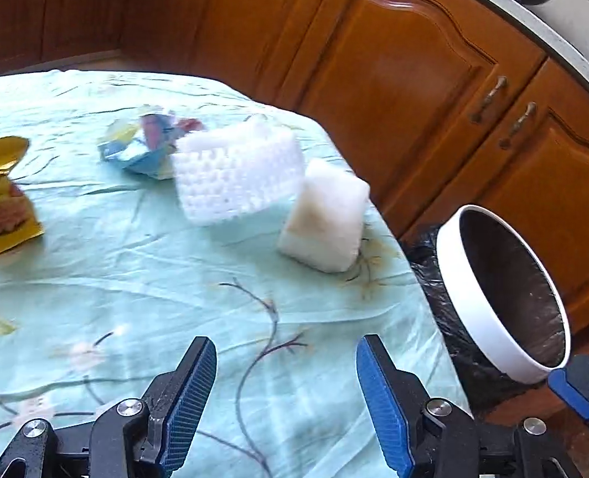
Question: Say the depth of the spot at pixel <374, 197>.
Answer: That's 770mm.

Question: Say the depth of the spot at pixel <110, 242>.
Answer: That's 178mm.

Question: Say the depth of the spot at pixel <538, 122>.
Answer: That's 478mm.

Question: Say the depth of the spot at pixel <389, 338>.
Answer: That's 215mm.

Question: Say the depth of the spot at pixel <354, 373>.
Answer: That's 188mm.

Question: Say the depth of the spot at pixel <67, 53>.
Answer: That's 1012mm.

